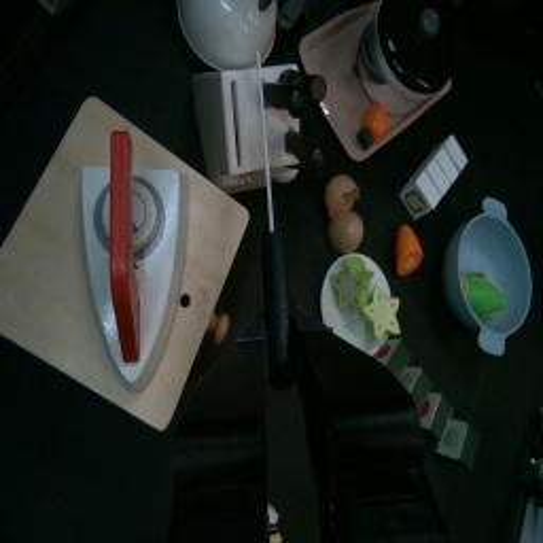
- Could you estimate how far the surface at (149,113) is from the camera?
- 358 mm
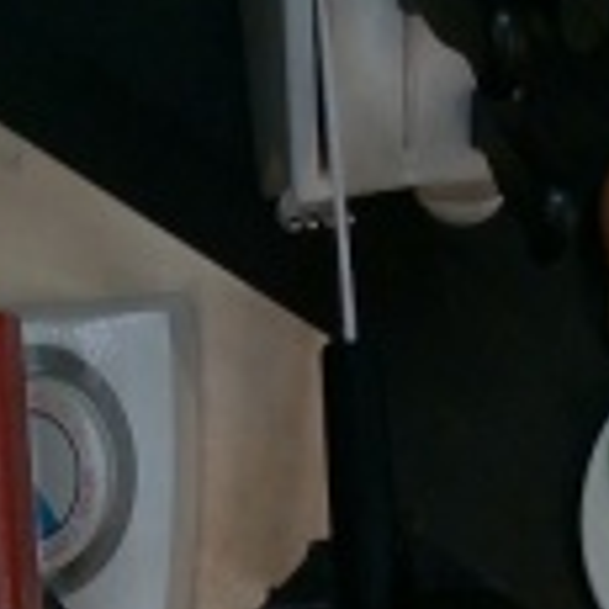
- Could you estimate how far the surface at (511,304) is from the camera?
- 348 mm
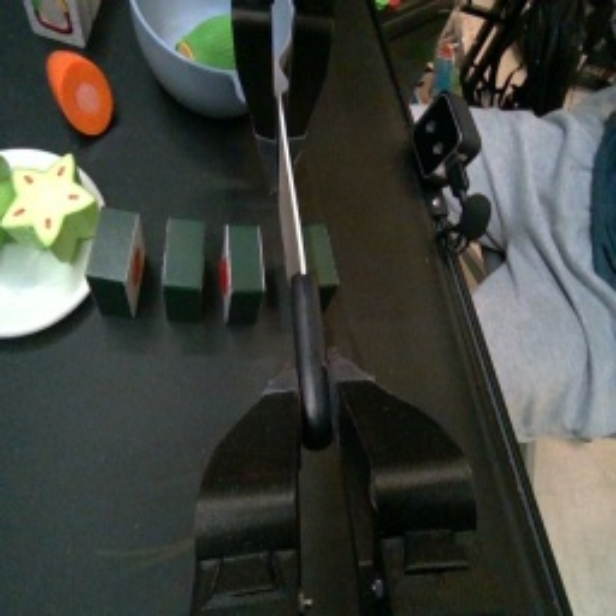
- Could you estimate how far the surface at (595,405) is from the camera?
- 396 mm
